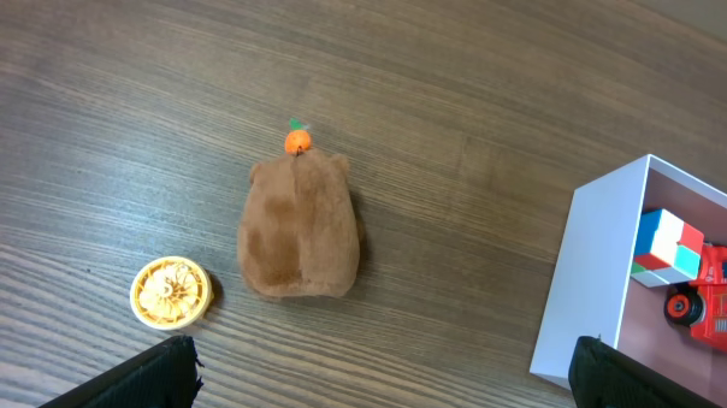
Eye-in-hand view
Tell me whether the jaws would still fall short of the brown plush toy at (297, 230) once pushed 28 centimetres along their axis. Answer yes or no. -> No
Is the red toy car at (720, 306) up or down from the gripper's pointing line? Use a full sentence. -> In gripper coordinates, the vertical direction toward the red toy car at (720, 306) is down.
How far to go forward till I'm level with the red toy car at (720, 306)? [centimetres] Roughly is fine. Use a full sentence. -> Moving straight along its axis, the tool tip reaches the level of the red toy car at (720, 306) after 20 centimetres.
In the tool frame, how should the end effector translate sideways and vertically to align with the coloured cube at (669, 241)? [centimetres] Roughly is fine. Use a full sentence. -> The in-plane displacement from the gripper axis to the coloured cube at (669, 241) amounts to 25 centimetres to the right and 10 centimetres down.
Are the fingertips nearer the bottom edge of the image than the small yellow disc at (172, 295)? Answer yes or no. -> Yes.
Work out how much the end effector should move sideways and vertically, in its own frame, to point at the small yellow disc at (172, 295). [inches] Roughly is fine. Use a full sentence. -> The in-plane displacement from the gripper axis to the small yellow disc at (172, 295) amounts to 6 inches to the left and 4 inches down.
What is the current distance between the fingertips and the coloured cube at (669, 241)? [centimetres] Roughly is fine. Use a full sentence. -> The distance separating the coloured cube at (669, 241) from the fingertips is 35 centimetres.
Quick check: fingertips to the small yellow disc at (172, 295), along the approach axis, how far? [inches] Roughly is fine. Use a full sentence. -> The approach depth from the fingertips to the small yellow disc at (172, 295) is about 6 inches.
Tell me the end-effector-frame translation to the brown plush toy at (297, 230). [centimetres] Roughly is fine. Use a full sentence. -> Measured from the fingertips in the gripper's own frame, the brown plush toy at (297, 230) lies 6 centimetres to the left, 4 centimetres down and 15 centimetres forward.
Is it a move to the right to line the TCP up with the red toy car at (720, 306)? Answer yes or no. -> Yes
